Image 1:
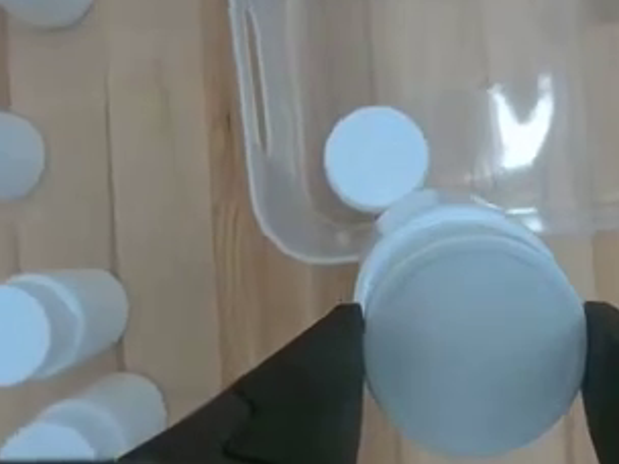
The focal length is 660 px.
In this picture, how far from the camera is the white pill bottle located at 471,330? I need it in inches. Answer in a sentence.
The distance between the camera and the white pill bottle located at 471,330 comes out to 3.9 inches.

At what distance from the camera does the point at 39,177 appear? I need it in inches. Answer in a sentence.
Looking through the camera, the point at 39,177 is about 12.5 inches away.

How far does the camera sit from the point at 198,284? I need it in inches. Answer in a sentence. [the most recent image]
From where the picture was taken, the point at 198,284 is about 12.3 inches away.

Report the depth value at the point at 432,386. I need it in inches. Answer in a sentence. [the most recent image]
Looking through the camera, the point at 432,386 is about 4.0 inches away.

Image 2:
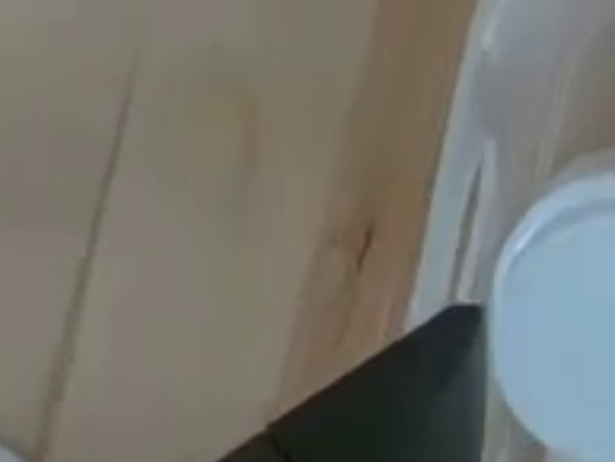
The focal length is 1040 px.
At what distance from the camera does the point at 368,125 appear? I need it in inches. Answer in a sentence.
As far as I can tell, the point at 368,125 is 8.4 inches from the camera.

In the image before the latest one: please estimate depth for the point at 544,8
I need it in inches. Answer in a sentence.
The distance from the camera to the point at 544,8 is 11.7 inches.

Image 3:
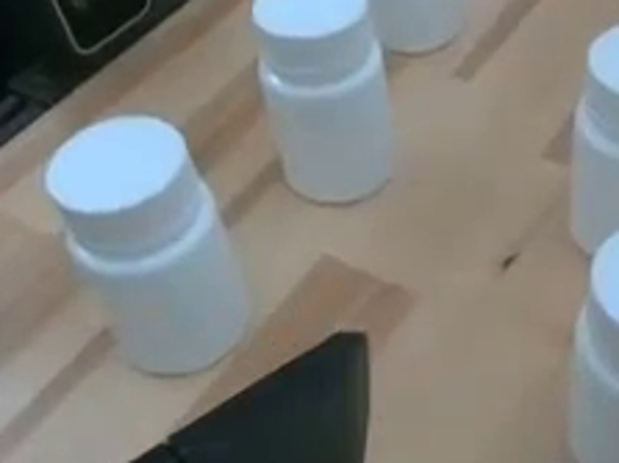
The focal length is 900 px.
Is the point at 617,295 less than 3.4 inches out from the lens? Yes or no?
No.

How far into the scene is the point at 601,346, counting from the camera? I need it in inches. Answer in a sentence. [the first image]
The estimated depth of the point at 601,346 from the camera is 3.5 inches.

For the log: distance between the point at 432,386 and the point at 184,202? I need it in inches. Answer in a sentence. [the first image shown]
The point at 184,202 lies at a distance from the point at 432,386 of about 9.0 inches.

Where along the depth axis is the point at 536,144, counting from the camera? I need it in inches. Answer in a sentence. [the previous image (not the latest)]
As far as I can tell, the point at 536,144 is 8.1 inches from the camera.

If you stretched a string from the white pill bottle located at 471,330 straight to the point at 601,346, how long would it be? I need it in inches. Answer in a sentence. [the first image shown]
In the real scene, the white pill bottle located at 471,330 and the point at 601,346 are separated by 0.8 inches, point to point.

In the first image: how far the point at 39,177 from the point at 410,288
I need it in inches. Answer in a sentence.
Going straight from the point at 39,177 to the point at 410,288 covers 10.1 inches.

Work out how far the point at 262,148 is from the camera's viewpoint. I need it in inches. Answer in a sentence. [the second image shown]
Along the camera's viewing axis, the point at 262,148 is 8.7 inches out.

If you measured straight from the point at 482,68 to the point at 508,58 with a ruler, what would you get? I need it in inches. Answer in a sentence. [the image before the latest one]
Taking depth into account, the point at 482,68 and the point at 508,58 are 0.2 inches apart.

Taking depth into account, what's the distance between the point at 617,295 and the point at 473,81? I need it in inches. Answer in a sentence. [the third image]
In the real scene, the point at 617,295 and the point at 473,81 are separated by 7.1 inches, point to point.

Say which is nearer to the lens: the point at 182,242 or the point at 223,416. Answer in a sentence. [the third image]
In the comparison between the point at 182,242 and the point at 223,416, the closer to the camera is the point at 223,416.

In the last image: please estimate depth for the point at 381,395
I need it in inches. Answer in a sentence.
The point at 381,395 appears at a camera distance of 10.4 inches.

